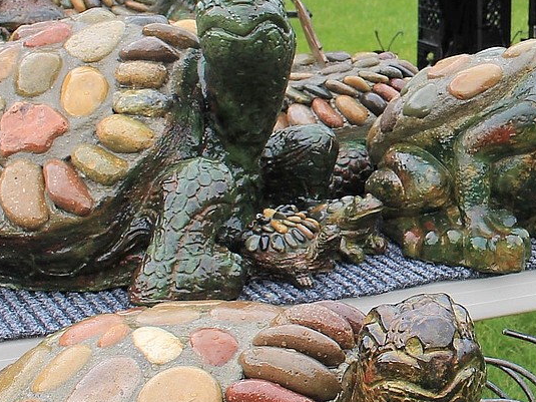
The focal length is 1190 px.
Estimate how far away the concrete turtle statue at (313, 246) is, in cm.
164.6
